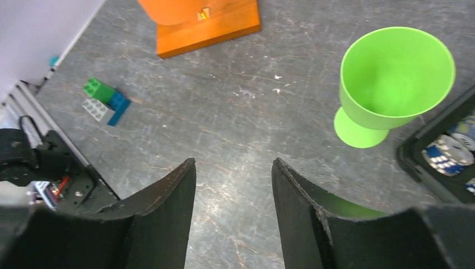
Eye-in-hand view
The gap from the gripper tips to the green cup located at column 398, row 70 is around 217 millimeters.
